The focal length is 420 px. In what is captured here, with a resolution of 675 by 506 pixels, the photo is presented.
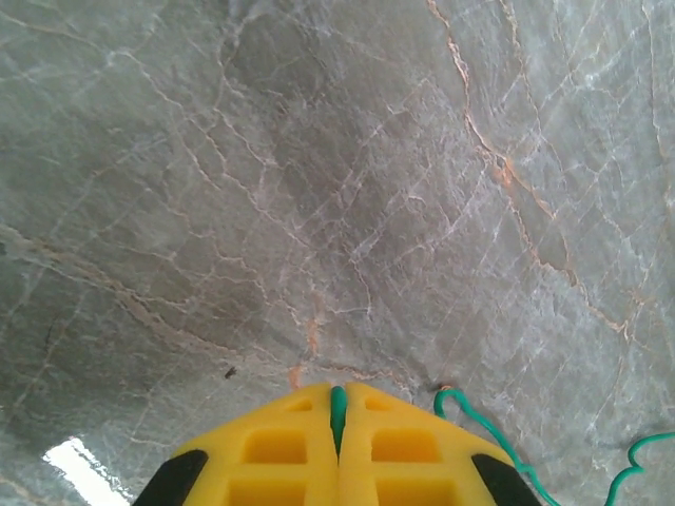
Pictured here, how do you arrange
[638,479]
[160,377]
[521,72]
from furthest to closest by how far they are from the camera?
[638,479] → [521,72] → [160,377]

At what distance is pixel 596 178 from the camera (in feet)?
0.571

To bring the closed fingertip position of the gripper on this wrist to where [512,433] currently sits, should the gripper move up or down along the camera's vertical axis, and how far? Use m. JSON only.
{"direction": "down", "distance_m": 0.043}

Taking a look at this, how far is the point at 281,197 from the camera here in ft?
0.358

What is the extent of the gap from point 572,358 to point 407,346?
100 mm

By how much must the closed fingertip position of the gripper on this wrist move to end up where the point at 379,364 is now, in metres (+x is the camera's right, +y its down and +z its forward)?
(0.014, 0.001, 0.042)

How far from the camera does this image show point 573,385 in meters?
0.194

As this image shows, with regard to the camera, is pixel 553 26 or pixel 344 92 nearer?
pixel 344 92

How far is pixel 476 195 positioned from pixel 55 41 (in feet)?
0.403

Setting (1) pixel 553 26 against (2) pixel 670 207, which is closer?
(1) pixel 553 26

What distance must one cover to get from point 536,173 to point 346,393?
0.117 m

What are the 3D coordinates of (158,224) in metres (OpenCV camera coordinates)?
(-0.040, -0.007, 0.096)

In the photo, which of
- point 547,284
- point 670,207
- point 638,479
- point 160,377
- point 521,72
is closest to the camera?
point 160,377

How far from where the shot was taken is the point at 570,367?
0.625 feet

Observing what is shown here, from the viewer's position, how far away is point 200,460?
62 mm

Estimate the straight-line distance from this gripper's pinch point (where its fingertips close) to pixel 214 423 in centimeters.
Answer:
3.9

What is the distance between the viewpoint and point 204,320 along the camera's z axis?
105mm

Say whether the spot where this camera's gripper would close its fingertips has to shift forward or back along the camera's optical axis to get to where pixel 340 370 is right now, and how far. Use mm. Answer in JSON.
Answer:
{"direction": "forward", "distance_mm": 35}

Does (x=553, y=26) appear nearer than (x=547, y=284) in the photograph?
Yes

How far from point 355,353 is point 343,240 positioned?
37 millimetres

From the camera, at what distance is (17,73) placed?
0.260ft

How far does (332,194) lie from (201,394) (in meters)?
0.064

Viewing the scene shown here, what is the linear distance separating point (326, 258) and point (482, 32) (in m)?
0.088

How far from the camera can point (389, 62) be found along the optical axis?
117 mm

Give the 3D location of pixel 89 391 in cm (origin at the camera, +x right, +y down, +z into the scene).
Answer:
(-5.6, 3.2, 9.5)

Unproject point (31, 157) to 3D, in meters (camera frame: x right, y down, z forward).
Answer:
(-0.061, -0.019, 0.083)

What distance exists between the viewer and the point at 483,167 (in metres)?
0.142
